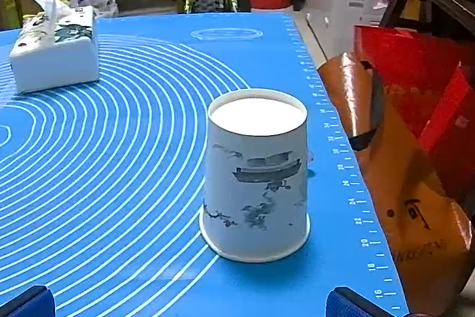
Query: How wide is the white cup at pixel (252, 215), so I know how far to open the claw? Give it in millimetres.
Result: 54
